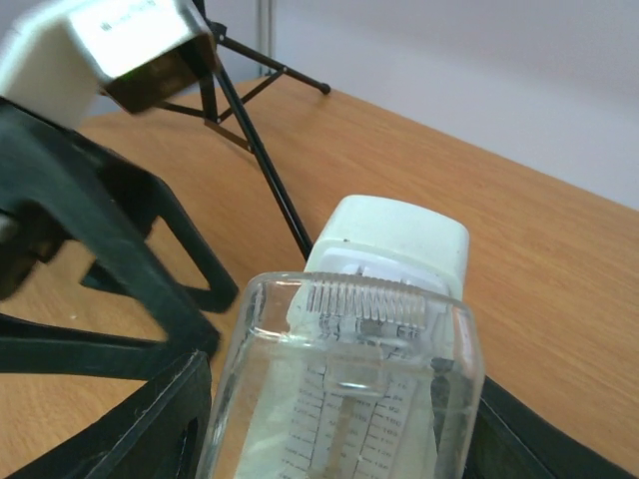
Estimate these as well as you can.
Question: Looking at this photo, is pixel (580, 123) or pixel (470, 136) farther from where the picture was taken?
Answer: Pixel (470, 136)

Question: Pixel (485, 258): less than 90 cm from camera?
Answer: Yes

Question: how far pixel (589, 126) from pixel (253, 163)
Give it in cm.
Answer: Approximately 43.5 cm

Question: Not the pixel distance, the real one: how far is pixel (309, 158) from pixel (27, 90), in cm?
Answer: Approximately 42.9 cm

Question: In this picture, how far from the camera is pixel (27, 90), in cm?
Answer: Approximately 12.6 cm

